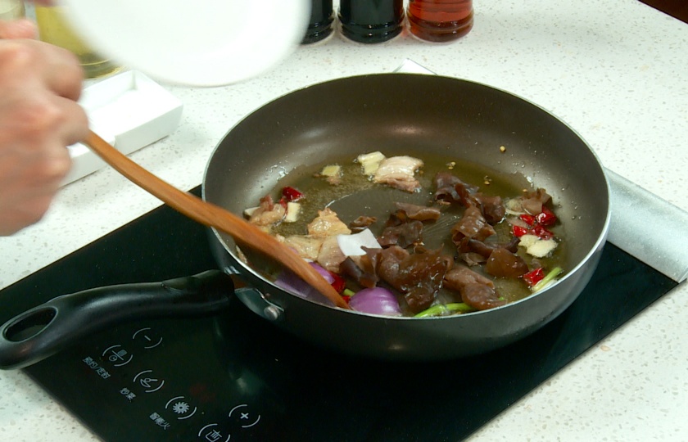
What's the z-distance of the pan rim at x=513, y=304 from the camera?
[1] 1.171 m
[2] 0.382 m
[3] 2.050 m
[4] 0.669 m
[4] 0.669 m

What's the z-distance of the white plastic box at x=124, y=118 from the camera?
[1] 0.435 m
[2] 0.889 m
[2] 0.889 m

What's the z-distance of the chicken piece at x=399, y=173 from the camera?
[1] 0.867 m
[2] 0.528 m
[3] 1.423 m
[1] 0.867 m

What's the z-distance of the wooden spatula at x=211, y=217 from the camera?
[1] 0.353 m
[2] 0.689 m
[2] 0.689 m

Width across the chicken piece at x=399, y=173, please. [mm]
25 mm

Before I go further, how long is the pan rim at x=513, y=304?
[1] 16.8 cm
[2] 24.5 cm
[2] 24.5 cm

